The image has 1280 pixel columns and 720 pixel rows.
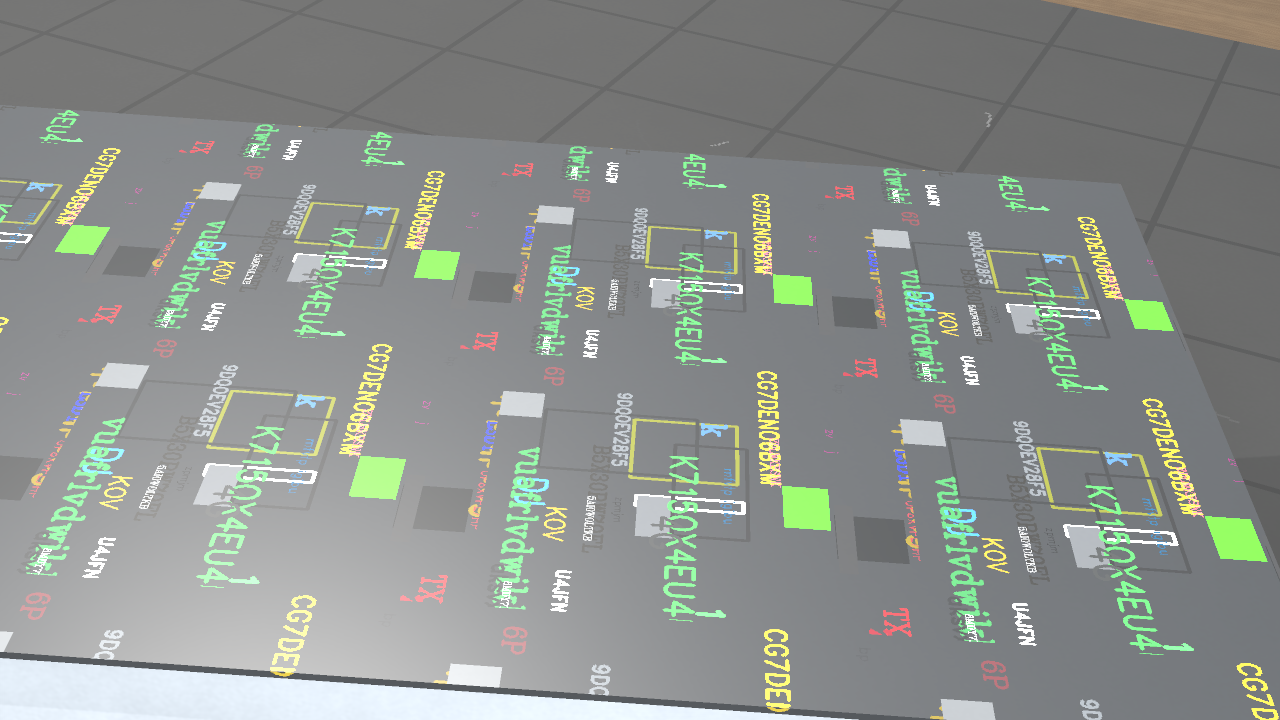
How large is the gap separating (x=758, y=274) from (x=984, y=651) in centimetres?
9.2

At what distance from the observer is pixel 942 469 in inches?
9.63

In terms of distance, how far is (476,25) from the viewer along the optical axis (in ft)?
1.387

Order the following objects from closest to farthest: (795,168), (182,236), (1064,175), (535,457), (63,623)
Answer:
(63,623) < (535,457) < (182,236) < (795,168) < (1064,175)

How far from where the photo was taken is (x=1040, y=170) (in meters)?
0.374

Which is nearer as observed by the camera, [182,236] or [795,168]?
[182,236]

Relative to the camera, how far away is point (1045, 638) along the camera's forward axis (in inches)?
8.51

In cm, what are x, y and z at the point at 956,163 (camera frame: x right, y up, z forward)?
(6.8, 4.2, 37.4)

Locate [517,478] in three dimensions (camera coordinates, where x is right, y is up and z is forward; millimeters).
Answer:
(-17, -16, 237)

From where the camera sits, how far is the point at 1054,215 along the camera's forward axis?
0.311 meters

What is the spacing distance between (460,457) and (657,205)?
0.268ft

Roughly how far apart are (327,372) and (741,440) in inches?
2.42

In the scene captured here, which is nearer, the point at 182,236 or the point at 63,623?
the point at 63,623

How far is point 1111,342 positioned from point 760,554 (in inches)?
3.21

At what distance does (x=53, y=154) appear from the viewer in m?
0.309

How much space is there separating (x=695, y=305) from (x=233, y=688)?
0.103 meters

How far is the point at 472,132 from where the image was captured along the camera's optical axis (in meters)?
0.373

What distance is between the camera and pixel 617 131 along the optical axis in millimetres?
378

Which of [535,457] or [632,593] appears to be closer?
[632,593]

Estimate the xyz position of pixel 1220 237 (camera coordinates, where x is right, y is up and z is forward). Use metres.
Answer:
(0.117, 0.025, 0.353)

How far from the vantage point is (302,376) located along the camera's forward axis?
0.836ft

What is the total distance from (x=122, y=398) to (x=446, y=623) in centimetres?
6.7

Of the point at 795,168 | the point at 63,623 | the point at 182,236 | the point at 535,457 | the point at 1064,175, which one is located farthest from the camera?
the point at 1064,175
